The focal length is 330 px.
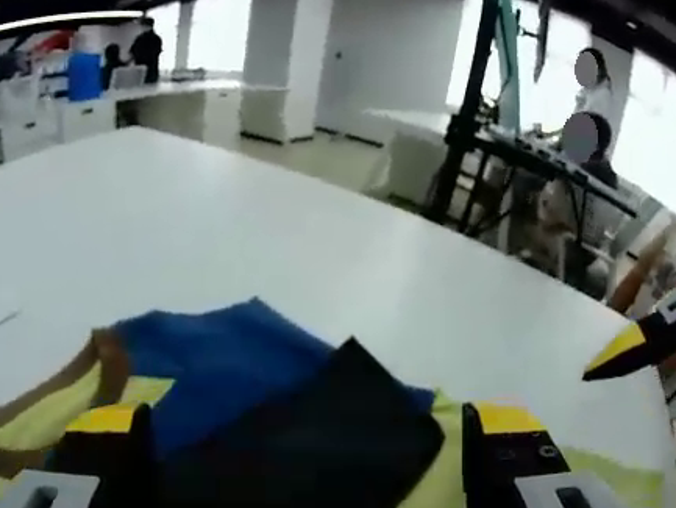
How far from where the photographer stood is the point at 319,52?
3.748 meters

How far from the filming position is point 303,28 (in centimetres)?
334.7

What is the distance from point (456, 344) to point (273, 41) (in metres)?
4.224

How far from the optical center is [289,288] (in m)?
0.270

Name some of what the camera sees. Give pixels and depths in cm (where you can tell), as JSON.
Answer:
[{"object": "dark panel", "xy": [291, 463], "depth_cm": 13.9}, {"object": "black stand", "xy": [478, 119]}]

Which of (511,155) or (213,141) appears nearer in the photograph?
(511,155)

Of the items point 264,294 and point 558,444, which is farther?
point 264,294

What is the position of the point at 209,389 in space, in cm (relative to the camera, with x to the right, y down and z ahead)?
(-7.1, 7.7, 16.6)

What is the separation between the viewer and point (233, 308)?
0.756ft

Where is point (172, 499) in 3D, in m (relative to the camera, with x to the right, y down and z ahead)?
(-0.072, 0.111, 0.105)

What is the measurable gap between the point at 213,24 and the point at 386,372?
19.716ft

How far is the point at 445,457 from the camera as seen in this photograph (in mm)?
158

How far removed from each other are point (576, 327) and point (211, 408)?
1.194ft

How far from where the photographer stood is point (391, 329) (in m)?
0.250

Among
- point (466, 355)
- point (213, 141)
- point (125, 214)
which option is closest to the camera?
point (466, 355)

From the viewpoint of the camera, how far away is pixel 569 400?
0.203 meters

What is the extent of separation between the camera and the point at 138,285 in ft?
0.769

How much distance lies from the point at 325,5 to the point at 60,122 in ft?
11.695
